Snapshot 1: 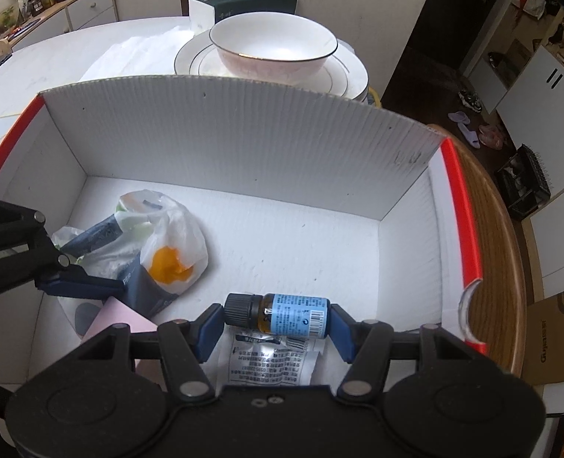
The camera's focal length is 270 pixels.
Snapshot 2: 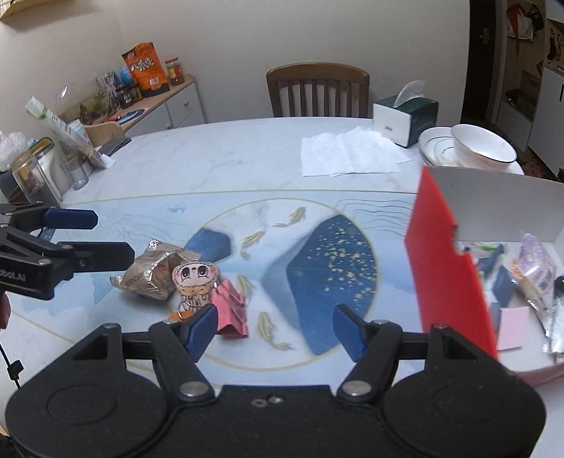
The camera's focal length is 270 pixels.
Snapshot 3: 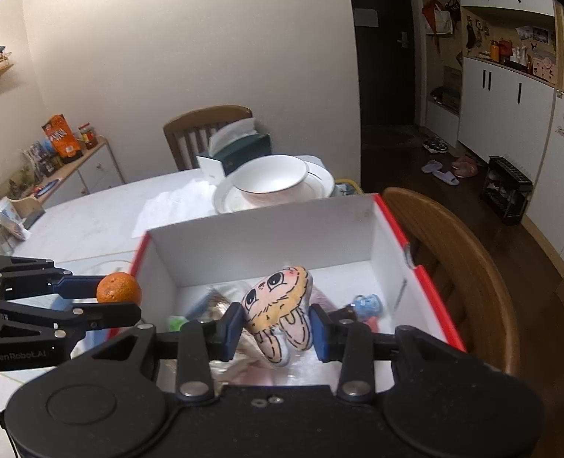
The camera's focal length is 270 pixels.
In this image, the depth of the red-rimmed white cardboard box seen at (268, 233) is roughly 0.326 m.
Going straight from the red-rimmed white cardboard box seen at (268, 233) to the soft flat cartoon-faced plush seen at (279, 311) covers 0.199 m.
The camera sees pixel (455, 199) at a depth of 1.666 m.
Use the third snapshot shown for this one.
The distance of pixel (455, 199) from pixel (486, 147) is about 0.568 m.
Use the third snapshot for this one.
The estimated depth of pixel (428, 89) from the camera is 2.336 m.
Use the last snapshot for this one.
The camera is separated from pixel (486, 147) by 1.657 m.
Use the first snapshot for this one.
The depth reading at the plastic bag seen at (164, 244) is 0.150 m.
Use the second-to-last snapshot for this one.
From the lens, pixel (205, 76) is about 1.153 m away.
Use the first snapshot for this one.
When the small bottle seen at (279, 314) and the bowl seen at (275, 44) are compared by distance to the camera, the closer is the small bottle.
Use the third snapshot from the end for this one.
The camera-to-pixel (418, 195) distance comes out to 0.167 m.
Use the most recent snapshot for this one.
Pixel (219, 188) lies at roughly 0.477 m from the camera.
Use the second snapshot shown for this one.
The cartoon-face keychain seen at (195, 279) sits 0.273 m from the camera.
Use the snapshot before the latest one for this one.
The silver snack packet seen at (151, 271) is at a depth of 0.270 m.
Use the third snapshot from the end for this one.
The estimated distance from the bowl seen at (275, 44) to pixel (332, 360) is 0.287 m.
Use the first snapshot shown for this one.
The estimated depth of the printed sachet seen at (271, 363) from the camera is 0.154 m.
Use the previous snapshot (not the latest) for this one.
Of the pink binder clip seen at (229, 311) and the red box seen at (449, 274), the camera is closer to the red box.
